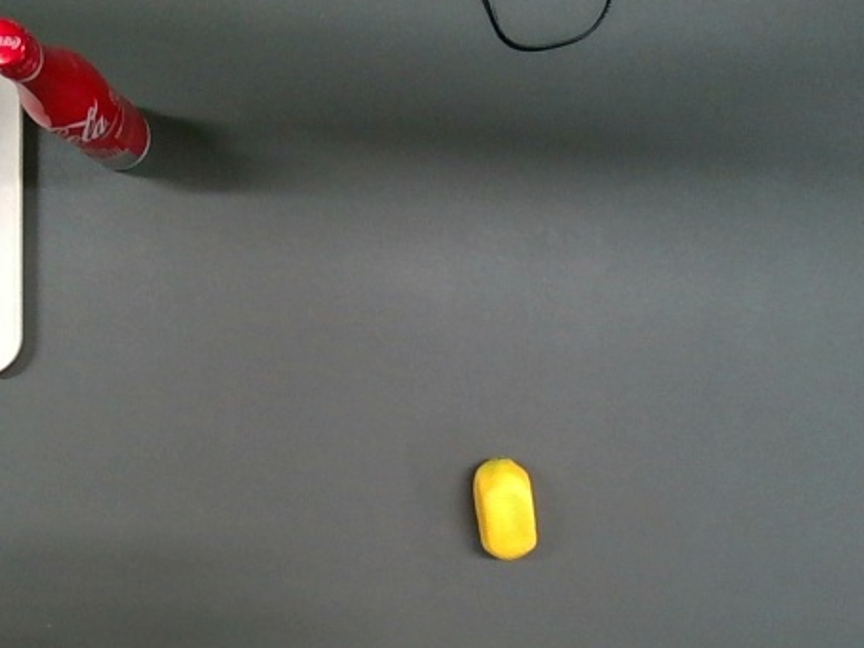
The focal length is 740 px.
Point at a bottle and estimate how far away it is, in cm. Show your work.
Location: (67, 96)
Edges: (35, 121), (90, 65)
Apparent size = √((90 − 35)² + (121 − 65)²) = 78 px
Actual size ≈ 5.0 cm
Distance from the camera = focal length × actual size / apparent size = 740 × 5.0 / 78 = 47.4 cm
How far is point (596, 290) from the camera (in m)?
0.59
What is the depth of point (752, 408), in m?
0.60
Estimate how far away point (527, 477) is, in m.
0.57
